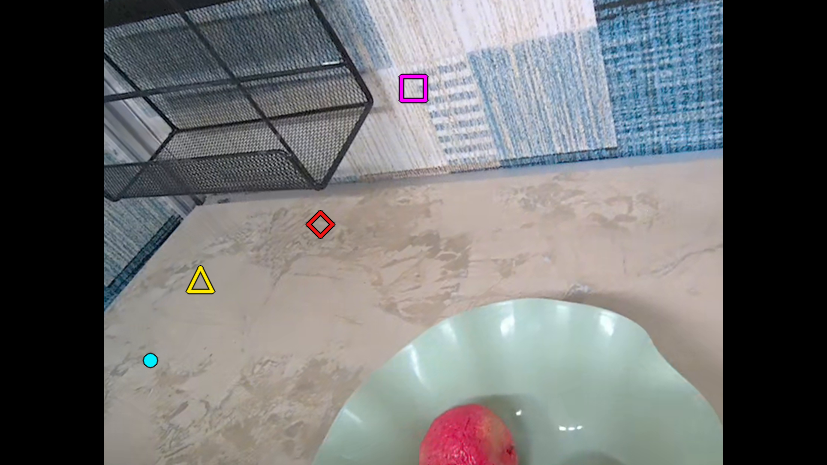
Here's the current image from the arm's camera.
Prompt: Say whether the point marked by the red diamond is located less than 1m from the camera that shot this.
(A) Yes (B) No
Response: (A) Yes

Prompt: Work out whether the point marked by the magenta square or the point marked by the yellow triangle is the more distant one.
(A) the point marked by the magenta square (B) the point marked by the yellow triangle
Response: (B) the point marked by the yellow triangle

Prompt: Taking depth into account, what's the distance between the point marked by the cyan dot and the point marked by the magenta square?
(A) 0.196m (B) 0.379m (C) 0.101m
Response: (B) 0.379m

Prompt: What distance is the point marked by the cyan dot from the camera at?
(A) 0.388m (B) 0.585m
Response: (B) 0.585m

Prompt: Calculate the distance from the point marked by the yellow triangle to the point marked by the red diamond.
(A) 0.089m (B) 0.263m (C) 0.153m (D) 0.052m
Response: (C) 0.153m

